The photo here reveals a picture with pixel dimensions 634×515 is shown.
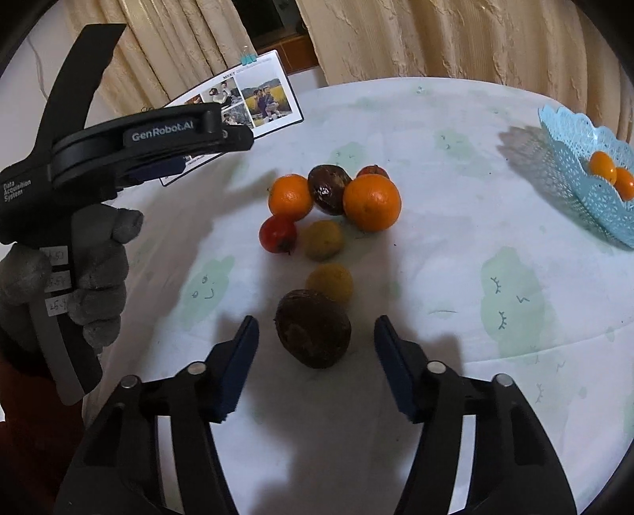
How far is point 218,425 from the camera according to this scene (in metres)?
0.112

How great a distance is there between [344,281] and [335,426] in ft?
0.253

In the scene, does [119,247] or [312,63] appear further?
[312,63]

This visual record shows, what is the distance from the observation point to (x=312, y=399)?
11.2cm

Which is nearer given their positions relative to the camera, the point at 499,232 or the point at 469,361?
the point at 469,361

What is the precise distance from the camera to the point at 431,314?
121 mm

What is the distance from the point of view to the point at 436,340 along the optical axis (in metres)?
0.111

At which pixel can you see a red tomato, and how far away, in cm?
[278,235], 16.8 cm

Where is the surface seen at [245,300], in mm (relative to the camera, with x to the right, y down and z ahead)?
(-48, 28, 164)

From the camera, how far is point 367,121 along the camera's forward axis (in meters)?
0.292

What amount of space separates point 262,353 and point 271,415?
0.125ft

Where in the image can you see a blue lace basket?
(587, 186)

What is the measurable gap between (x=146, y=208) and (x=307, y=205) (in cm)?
35.2

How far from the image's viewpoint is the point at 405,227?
162 mm

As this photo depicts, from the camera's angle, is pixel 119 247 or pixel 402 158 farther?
pixel 402 158

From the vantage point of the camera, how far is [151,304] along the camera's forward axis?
193 mm

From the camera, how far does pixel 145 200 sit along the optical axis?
39.8 cm

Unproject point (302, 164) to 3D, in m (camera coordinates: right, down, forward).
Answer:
(-0.013, -0.107, 0.260)

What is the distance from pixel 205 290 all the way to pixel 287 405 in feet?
0.375
